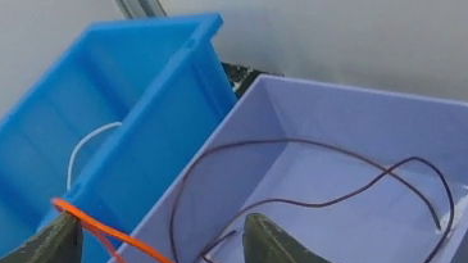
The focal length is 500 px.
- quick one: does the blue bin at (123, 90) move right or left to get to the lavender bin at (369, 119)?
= right
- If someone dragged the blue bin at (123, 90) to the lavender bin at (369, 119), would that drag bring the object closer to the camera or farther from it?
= closer
